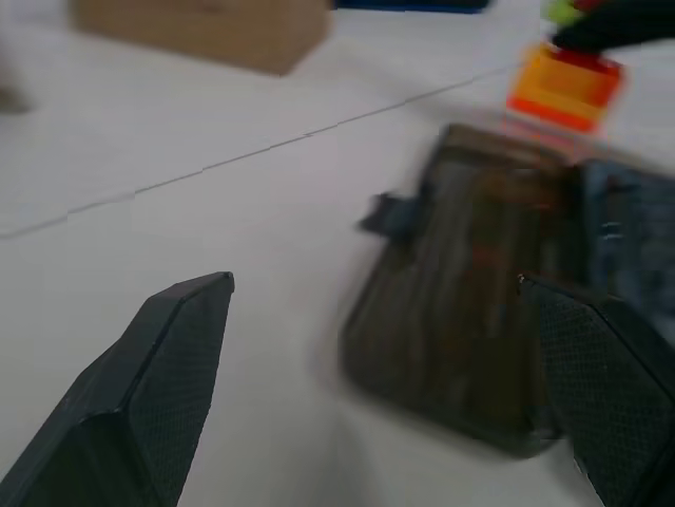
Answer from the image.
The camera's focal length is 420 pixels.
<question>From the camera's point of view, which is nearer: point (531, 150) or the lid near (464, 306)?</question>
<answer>The lid near (464, 306).</answer>
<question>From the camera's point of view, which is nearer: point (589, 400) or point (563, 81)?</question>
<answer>Point (589, 400).</answer>
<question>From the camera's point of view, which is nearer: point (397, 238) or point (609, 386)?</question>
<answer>Point (609, 386).</answer>
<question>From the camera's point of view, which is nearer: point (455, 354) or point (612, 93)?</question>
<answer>Point (455, 354).</answer>
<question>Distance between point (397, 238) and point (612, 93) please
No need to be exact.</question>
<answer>167 millimetres.</answer>
